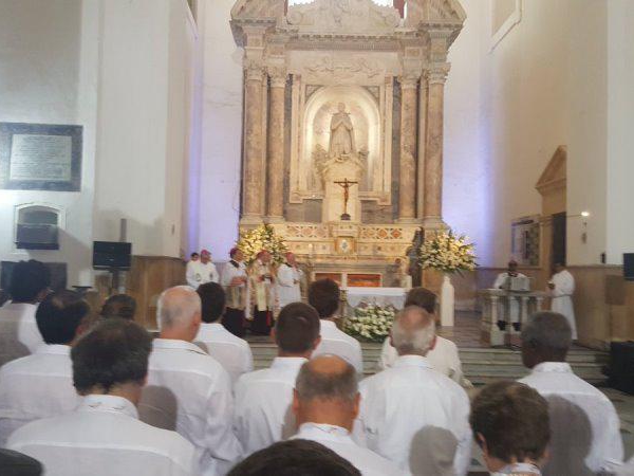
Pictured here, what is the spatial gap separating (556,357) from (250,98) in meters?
15.2

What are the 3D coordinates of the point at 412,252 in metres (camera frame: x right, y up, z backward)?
(2.36, -0.35, -17.22)

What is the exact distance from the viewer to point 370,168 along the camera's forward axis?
62.3 ft

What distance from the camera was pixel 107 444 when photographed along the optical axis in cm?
218

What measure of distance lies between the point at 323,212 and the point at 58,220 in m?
7.73

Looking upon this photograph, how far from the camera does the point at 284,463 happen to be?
99 cm

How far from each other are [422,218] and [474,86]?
4309mm

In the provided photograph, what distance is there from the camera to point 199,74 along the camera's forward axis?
59.3 ft

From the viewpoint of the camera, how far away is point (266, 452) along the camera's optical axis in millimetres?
1034

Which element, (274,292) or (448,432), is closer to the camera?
(448,432)

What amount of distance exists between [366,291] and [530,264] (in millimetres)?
5499

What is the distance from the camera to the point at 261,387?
3387mm

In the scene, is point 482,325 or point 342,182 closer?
point 482,325

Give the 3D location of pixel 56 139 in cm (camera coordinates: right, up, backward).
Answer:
(-440, 167, -1165)

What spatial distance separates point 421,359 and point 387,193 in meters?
15.4

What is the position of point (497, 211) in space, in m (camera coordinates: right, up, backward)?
(4.83, 0.72, -18.80)

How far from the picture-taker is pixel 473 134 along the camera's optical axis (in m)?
19.4

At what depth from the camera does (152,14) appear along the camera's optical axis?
1232cm

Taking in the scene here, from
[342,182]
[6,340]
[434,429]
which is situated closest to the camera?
[434,429]

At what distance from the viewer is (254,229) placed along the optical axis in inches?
683

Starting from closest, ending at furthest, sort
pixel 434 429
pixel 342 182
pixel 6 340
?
pixel 434 429 → pixel 6 340 → pixel 342 182

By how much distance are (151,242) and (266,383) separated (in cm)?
908

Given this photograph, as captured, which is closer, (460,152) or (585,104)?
(585,104)
